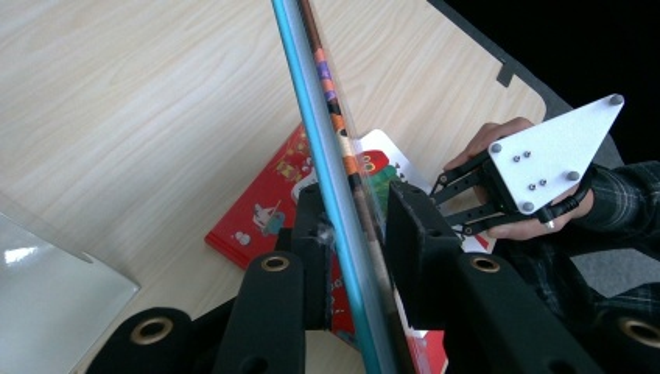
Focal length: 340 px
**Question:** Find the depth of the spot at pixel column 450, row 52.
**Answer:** The spot at pixel column 450, row 52 sits 48.6 centimetres from the camera.

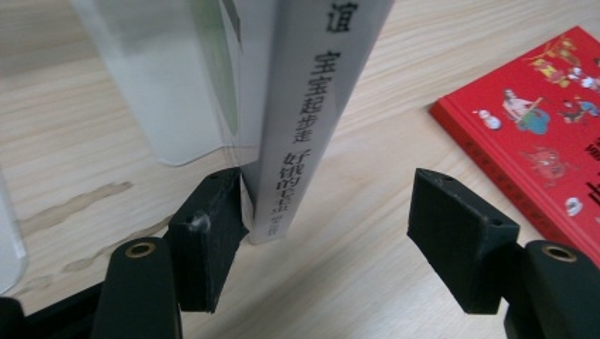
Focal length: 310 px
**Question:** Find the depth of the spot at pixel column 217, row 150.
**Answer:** The spot at pixel column 217, row 150 sits 14.6 centimetres from the camera.

